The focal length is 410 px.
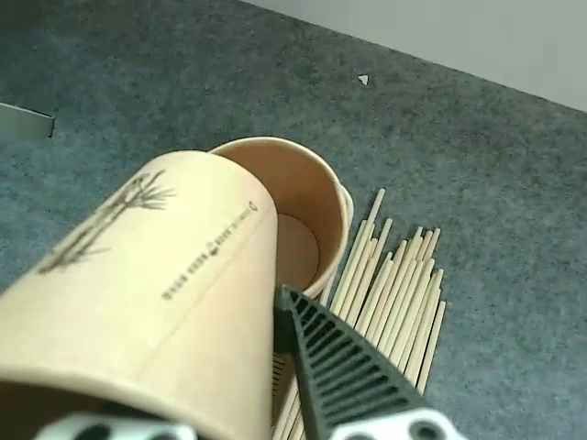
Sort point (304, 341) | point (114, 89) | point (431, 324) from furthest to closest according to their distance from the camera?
point (114, 89)
point (431, 324)
point (304, 341)

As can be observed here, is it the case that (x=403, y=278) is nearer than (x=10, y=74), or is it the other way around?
(x=403, y=278)

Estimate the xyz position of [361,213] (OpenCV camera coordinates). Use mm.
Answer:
(52, -7, 378)

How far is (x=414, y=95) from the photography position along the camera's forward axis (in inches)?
16.84

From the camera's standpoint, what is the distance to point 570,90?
1.316ft

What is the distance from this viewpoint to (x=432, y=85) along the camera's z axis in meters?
0.433

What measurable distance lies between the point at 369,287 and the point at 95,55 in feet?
1.259

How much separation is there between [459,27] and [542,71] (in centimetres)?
9.1

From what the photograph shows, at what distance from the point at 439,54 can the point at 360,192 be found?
0.555 ft

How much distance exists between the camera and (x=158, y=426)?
73 millimetres

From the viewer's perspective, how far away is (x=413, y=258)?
1.173ft

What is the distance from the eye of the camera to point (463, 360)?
329 millimetres

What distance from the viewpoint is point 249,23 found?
1.540 ft

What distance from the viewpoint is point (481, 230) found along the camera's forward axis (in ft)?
1.215

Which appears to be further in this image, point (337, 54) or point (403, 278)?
point (337, 54)

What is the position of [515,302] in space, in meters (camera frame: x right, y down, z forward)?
(0.175, 0.069, 0.345)

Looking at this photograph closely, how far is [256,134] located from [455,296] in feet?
0.782
